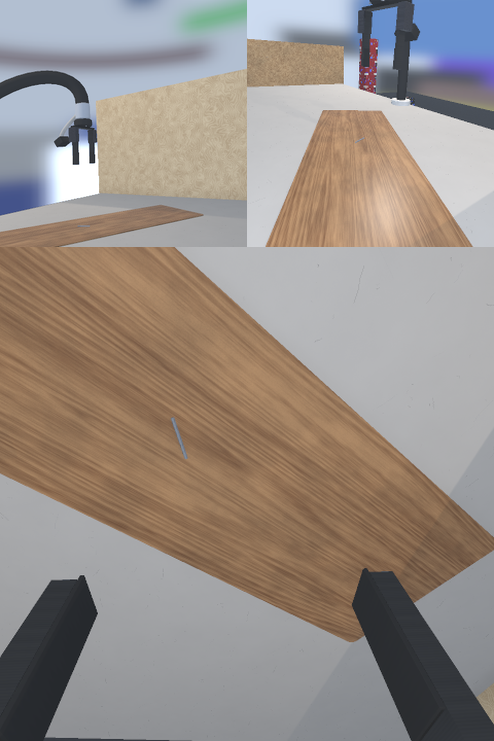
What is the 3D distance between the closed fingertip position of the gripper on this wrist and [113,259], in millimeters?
222

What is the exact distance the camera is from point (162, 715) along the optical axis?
1.720ft

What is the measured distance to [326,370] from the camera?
238mm

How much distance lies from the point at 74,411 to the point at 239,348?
0.14 meters

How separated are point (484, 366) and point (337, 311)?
0.442 feet

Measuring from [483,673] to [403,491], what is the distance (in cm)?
45.1

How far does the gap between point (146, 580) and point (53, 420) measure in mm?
198

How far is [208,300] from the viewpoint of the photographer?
20.6cm

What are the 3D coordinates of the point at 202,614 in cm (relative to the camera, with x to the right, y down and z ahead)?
(-5.9, 15.9, 38.6)

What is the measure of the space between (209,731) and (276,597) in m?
0.40

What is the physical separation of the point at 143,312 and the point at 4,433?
0.513 feet

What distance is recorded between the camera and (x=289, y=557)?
1.110 feet

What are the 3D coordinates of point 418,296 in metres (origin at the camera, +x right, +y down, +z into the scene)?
(0.124, -0.143, 0.215)

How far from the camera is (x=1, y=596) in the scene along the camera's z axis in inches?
13.66

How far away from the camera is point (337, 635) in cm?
42.4

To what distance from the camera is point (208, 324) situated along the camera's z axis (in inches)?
8.41

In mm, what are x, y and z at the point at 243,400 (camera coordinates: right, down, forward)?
(-3, -77, 243)

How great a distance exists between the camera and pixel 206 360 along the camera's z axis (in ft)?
0.74

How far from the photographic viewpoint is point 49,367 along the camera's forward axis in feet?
0.73
